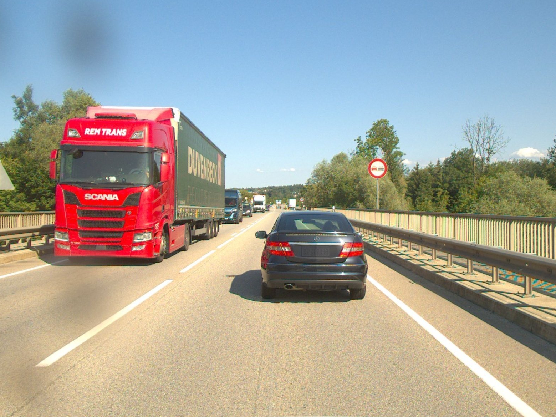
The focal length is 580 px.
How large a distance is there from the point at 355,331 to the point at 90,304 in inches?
165

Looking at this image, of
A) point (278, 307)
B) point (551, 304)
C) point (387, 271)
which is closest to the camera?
point (551, 304)

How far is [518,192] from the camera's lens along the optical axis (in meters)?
47.0

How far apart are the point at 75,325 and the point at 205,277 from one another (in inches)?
195

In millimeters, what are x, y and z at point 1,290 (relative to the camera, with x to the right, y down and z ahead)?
(-4880, 1377, 10324)

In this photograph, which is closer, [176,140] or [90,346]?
[90,346]

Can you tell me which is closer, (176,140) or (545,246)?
(545,246)

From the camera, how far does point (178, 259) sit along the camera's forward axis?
15824 mm

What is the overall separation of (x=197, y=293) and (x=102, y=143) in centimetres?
592

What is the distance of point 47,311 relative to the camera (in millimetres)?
8430

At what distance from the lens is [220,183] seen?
27.8 m

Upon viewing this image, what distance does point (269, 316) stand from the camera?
7880mm

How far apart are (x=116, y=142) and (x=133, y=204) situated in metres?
1.54

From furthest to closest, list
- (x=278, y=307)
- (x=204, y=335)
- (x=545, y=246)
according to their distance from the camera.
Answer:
1. (x=545, y=246)
2. (x=278, y=307)
3. (x=204, y=335)

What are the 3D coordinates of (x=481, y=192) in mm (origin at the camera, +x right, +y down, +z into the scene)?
(17841, -1361, 49941)

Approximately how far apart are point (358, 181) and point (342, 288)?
71.5 m

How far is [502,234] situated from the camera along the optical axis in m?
12.4

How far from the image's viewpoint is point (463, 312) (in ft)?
26.8

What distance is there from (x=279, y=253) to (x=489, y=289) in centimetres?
351

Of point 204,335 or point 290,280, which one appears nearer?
point 204,335

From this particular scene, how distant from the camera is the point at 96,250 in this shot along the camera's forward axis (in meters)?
14.3

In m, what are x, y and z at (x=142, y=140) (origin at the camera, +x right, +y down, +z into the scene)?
(-3.34, -1.59, 14.27)

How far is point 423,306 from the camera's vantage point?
28.4ft
